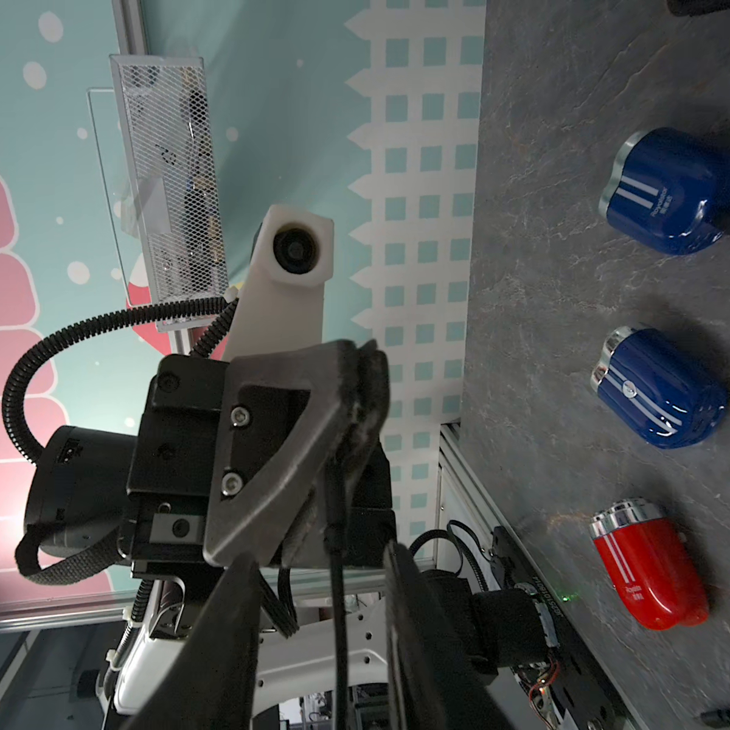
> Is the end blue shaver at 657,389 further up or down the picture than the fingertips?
up
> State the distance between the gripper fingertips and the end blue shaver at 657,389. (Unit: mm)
251
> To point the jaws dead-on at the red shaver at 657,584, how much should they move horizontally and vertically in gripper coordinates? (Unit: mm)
211 to the right, 146 down
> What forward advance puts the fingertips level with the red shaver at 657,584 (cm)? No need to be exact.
11
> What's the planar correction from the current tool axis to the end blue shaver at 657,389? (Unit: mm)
200 to the right, 38 down
